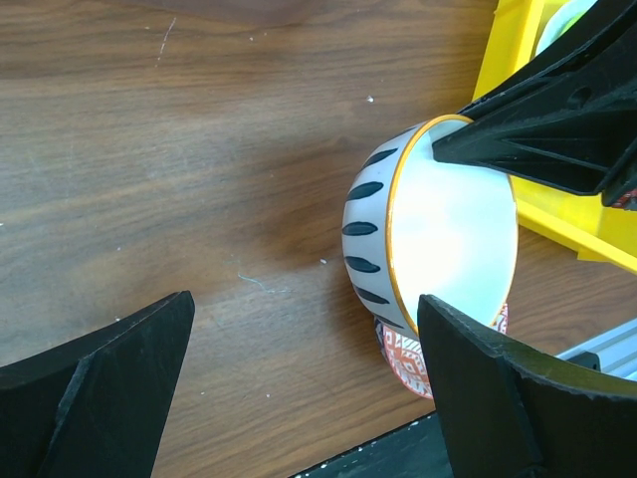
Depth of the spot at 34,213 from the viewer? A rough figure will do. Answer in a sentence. The estimated depth of the spot at 34,213 from the camera is 24 centimetres.
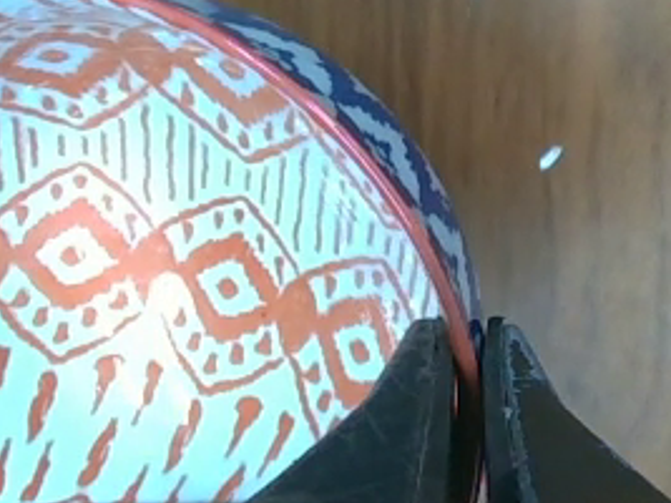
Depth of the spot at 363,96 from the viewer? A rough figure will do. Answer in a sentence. The estimated depth of the spot at 363,96 from the camera is 14 centimetres.
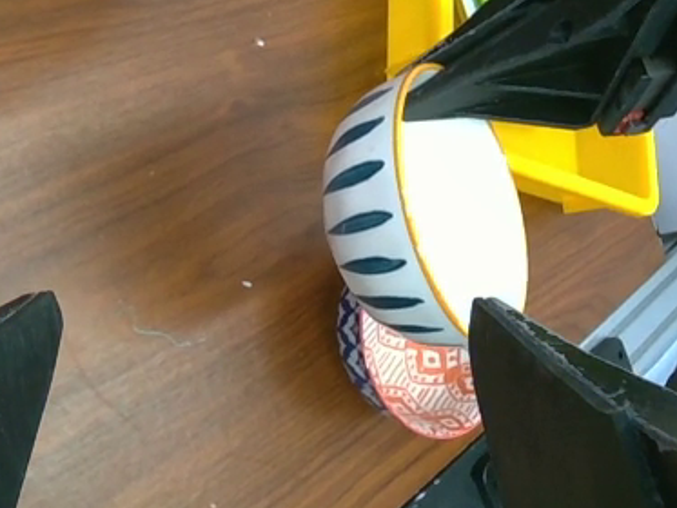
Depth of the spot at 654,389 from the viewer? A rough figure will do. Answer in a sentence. The estimated depth of the spot at 654,389 from the camera is 10 centimetres.
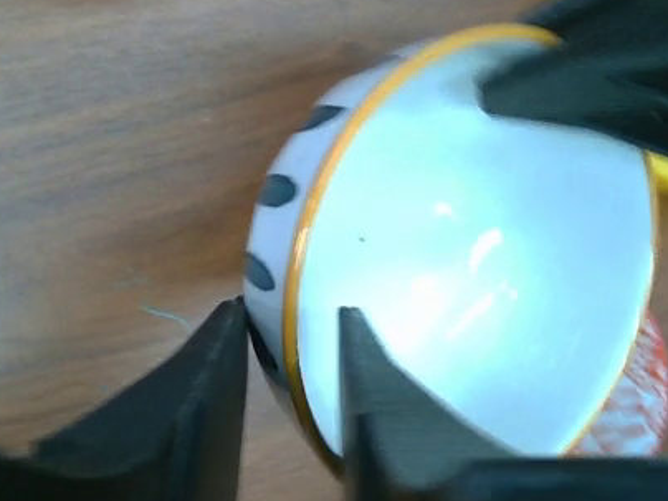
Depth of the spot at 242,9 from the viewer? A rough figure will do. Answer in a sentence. The estimated depth of the spot at 242,9 from the camera is 25 centimetres.
